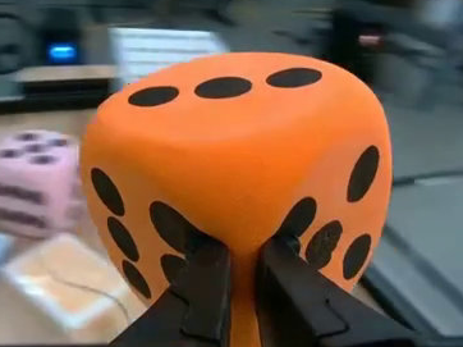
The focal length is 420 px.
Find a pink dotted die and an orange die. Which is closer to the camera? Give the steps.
Pink dotted die: pixel (32, 185), depth ≈ 36.2 cm
Orange die: pixel (237, 147), depth ≈ 9.4 cm
Compare the depths: 9.4 < 36.2
Answer: orange die
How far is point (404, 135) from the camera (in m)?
2.720
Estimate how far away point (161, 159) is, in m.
0.100
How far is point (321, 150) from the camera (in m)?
0.100
